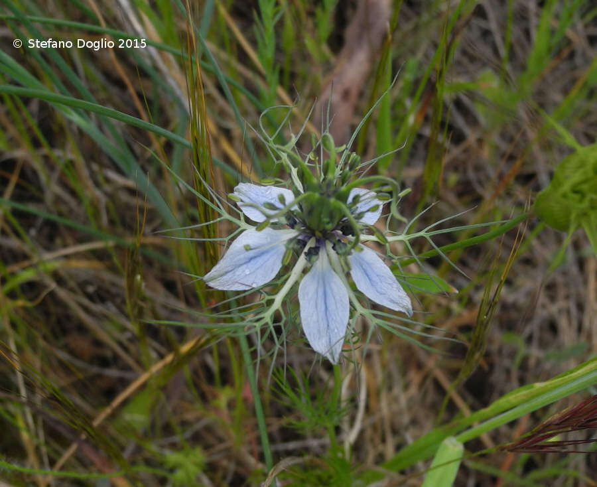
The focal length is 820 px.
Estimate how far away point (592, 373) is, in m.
0.150
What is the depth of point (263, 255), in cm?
15.2
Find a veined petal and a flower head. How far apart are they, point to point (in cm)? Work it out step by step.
Veined petal: pixel (324, 308), depth ≈ 14.7 cm
Flower head: pixel (317, 246), depth ≈ 15.1 cm
Difference in the image plane ≈ 1.1 cm
Depth difference = 15.1 - 14.7 = 0.4 cm
Distance = √(difference in the image plane² + depth difference²) = √(1.1² + 0.4²) = 1.2 cm
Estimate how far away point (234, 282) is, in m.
0.150
